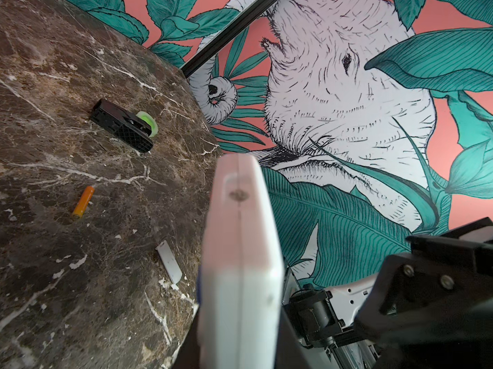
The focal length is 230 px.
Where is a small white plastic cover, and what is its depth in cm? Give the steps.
Location: (232, 355)
Opposite edges: (201, 266), (284, 269)
Size in pixels = √((284 − 201)² + (269 − 266)²) = 83 px
Actual size ≈ 1.8 cm
Distance from the camera = focal length × actual size / size in pixels = 230 × 1.8 / 83 = 5.0 cm
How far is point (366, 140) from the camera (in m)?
0.702
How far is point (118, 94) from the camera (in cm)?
45.6
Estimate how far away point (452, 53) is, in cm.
61.6
